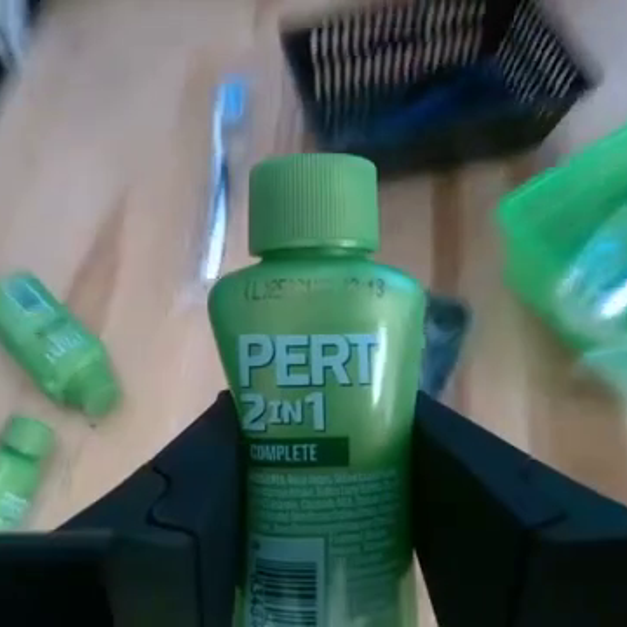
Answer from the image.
I'm about to grab the cap at [312, 199]. How wide is it? A rough figure will do.

2 cm.

How far into the scene is the cap at [312, 199], counting from the camera?
A: 15 cm
B: 9 cm

B

camera to the bright green bottle at [314, 349] distance pls
A: 4 cm
B: 9 cm

B

